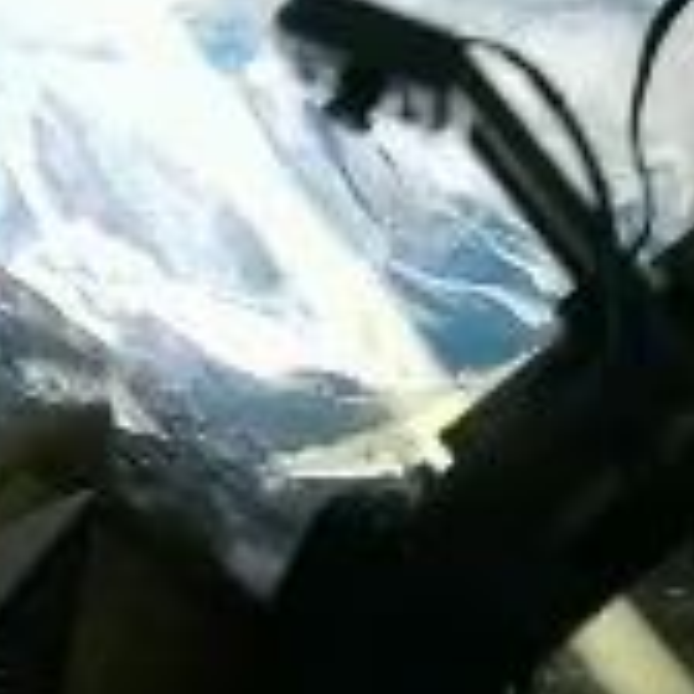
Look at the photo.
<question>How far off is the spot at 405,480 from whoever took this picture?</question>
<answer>49.9 centimeters</answer>
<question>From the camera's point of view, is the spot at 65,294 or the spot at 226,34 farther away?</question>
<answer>The spot at 226,34</answer>
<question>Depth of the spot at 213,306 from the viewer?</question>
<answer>49.7 centimeters</answer>
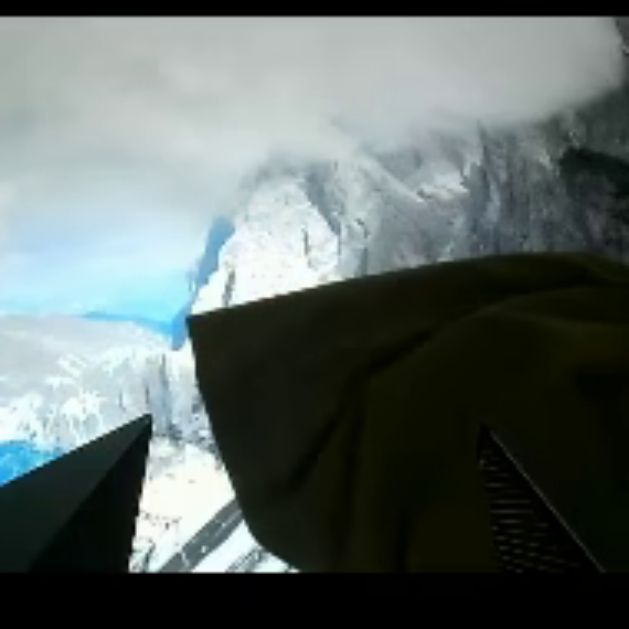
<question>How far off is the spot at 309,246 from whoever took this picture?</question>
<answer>59.0 centimeters</answer>
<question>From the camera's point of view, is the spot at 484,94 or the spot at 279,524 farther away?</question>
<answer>The spot at 484,94</answer>
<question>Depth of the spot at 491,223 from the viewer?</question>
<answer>59.0 centimeters</answer>
